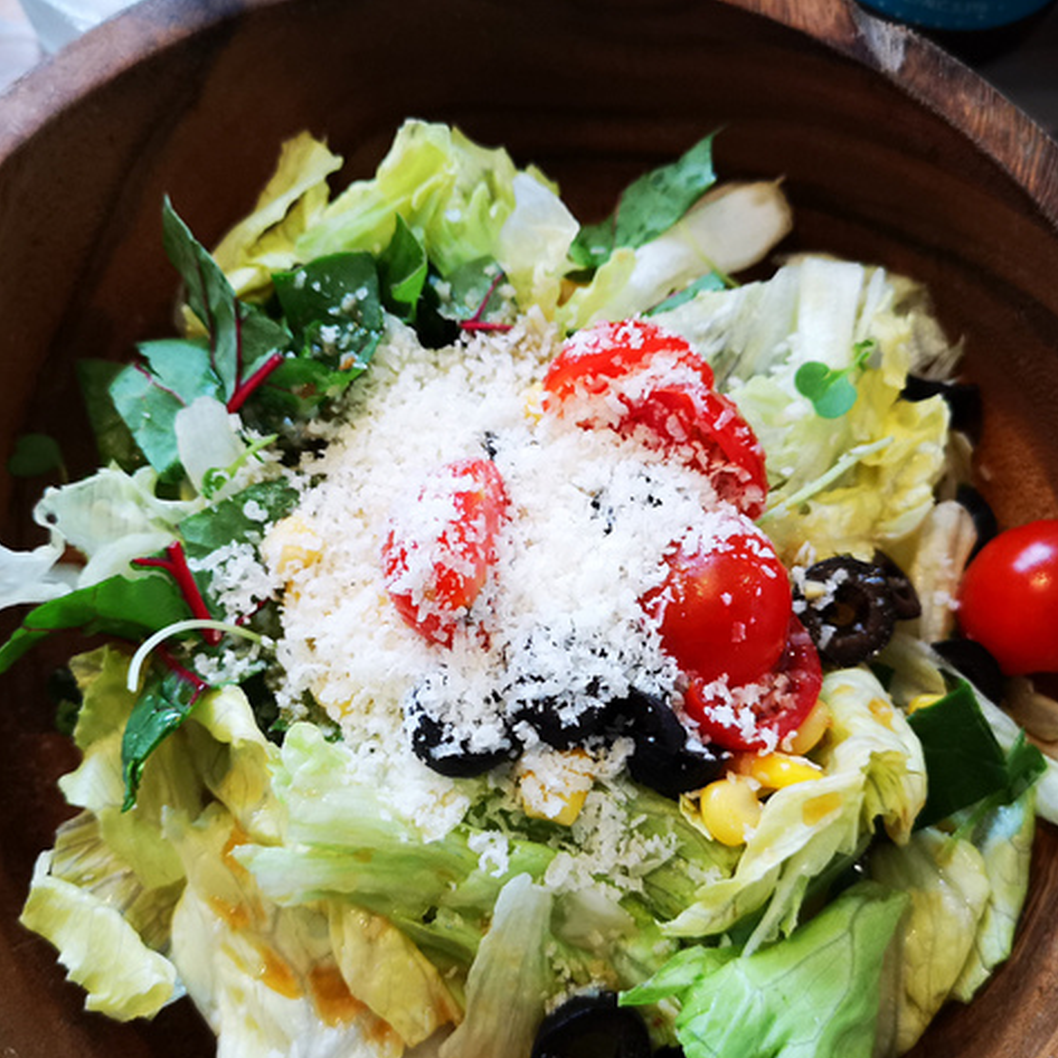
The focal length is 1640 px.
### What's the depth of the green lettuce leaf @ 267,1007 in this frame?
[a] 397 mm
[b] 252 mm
[b]

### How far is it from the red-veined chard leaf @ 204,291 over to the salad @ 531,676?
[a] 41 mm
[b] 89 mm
[b]

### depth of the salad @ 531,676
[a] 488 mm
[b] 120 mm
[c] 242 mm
[c]

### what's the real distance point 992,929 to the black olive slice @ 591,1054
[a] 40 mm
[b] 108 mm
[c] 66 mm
[c]

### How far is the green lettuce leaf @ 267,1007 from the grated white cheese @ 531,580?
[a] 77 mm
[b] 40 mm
[a]

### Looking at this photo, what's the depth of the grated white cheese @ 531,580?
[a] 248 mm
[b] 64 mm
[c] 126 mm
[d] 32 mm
[a]

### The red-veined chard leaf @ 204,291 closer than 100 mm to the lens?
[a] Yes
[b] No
[b]

